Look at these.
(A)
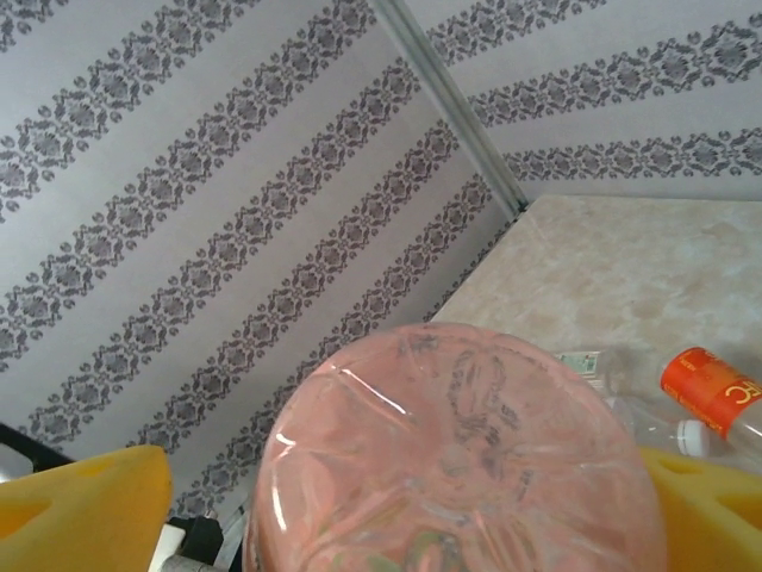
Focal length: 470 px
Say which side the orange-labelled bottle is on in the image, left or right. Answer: right
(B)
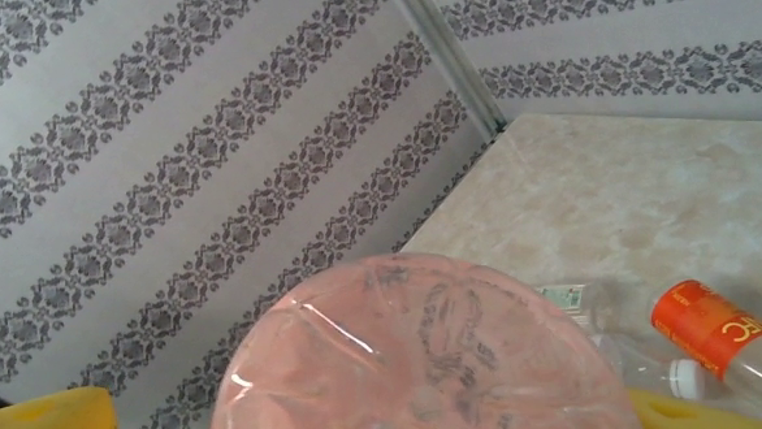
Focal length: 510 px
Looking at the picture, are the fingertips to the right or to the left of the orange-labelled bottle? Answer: left
